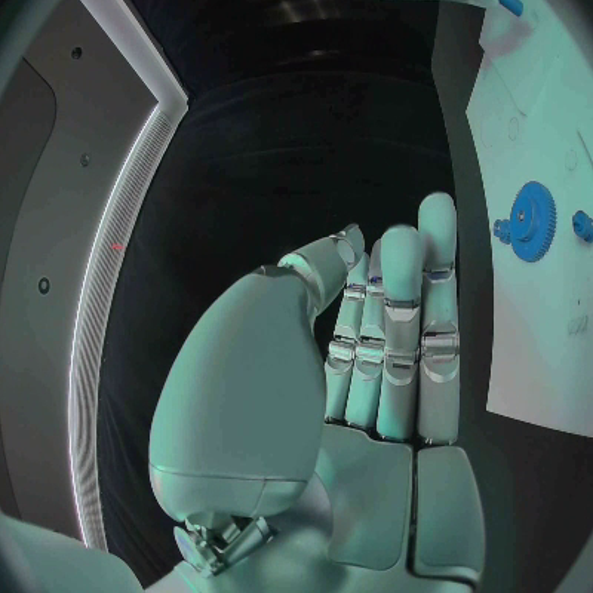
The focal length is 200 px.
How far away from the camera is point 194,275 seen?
2.867ft

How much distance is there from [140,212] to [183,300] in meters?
0.852

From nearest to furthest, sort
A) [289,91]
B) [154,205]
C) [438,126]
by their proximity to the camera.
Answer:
[438,126]
[289,91]
[154,205]

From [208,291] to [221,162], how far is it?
1.800 ft

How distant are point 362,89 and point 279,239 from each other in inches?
27.70

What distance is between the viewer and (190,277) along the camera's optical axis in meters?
0.882

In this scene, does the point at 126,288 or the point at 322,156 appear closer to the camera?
the point at 322,156

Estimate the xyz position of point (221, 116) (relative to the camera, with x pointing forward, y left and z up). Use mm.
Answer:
(1017, 462, 882)

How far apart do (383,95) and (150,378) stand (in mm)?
1599

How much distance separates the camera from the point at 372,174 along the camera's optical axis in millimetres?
667

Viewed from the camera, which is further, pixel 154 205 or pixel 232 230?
pixel 154 205

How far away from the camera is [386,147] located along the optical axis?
26.10 inches

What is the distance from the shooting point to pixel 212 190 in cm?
92.1

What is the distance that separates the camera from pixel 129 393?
93.0 cm

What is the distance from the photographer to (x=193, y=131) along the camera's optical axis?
1.106m

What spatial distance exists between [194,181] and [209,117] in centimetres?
41.9

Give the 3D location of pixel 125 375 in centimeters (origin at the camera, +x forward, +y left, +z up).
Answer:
(95.3, 105.8, -37.6)

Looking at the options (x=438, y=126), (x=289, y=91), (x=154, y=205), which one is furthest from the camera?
(x=154, y=205)

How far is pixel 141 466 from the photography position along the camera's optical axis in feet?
2.550

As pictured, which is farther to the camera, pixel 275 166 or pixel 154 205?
pixel 154 205

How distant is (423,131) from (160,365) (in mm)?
1470

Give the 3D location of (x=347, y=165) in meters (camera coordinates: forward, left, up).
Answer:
(0.704, -0.192, 0.405)

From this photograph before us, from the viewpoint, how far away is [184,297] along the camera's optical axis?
878mm
